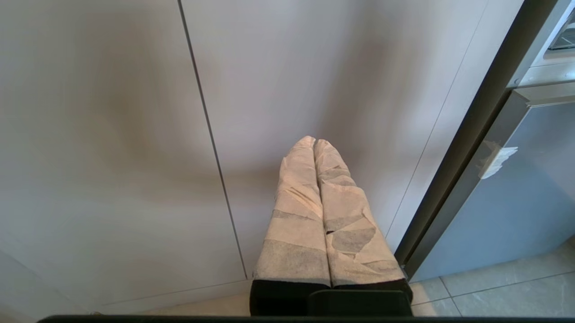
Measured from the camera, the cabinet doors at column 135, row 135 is 455 millimetres away.
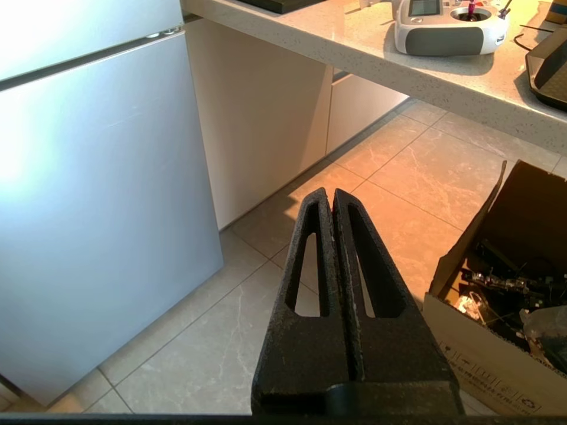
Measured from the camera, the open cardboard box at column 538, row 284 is 1010 millimetres away.
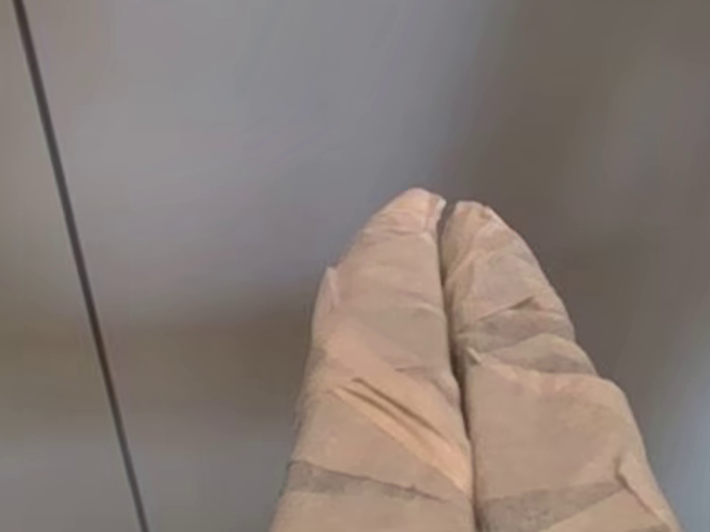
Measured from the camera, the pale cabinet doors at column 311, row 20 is 457 millimetres away.
